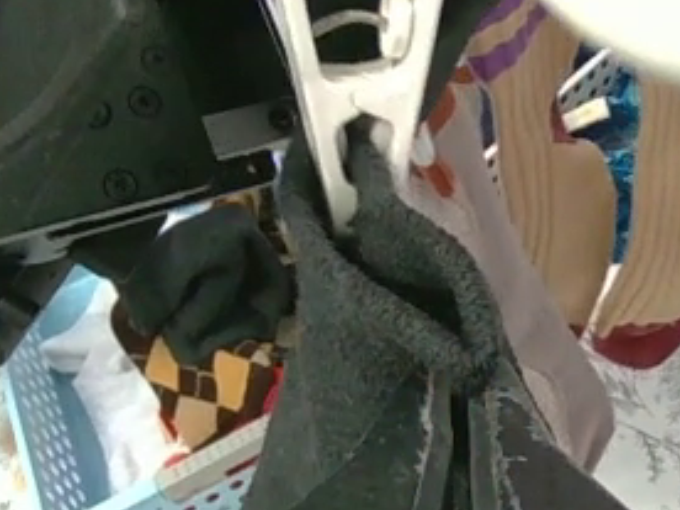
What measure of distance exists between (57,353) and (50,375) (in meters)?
0.022

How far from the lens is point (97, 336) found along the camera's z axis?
76.8 cm

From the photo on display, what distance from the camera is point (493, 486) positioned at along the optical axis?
0.310ft

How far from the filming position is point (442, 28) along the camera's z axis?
0.184 meters

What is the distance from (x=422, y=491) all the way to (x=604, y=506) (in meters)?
0.018

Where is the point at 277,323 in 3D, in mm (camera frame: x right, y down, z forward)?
(-38, 44, 696)

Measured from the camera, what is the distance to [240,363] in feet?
2.121

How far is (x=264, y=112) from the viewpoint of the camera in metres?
0.225

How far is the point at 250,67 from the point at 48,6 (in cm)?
7.9

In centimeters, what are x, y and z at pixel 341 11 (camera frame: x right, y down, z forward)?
(0.1, -4.7, 20.6)

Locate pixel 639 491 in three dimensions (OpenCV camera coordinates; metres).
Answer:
(0.169, 0.133, 0.585)

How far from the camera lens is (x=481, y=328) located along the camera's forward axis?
5.37 inches

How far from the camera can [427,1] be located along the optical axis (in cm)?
18.0

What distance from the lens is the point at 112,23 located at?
13.6cm

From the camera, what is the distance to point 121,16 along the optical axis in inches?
5.28
